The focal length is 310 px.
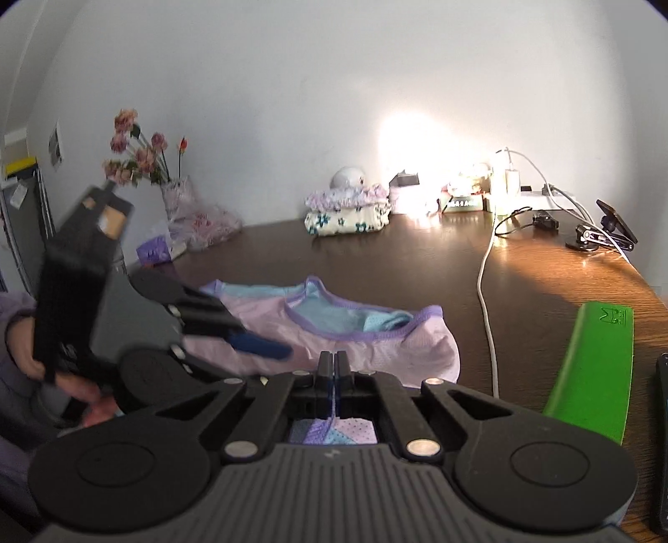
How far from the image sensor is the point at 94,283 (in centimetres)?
10.2

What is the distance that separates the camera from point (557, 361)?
207 millimetres

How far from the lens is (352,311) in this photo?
0.35 meters

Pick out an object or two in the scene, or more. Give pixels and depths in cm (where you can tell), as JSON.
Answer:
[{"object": "white cable", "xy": [479, 286]}, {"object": "green block", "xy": [592, 366], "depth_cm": 15.6}, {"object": "vase", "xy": [179, 199], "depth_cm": 102.8}]

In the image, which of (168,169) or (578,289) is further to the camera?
(168,169)

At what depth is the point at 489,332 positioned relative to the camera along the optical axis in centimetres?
26.6

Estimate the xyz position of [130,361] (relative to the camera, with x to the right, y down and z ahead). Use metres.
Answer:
(-0.111, 0.041, 0.140)

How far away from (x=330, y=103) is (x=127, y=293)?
2.551 ft

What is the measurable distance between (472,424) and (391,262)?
1.378ft

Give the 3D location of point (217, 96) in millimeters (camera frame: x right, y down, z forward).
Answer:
(-396, -635, 863)

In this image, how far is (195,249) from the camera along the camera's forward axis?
0.89 meters

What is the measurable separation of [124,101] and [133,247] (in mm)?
721

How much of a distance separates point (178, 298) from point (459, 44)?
2.606ft

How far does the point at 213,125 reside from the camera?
0.92m

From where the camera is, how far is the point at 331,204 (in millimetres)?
636

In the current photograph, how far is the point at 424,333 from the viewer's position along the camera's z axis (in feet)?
0.89

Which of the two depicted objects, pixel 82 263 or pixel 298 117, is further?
pixel 298 117

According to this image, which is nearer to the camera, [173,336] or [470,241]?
[173,336]
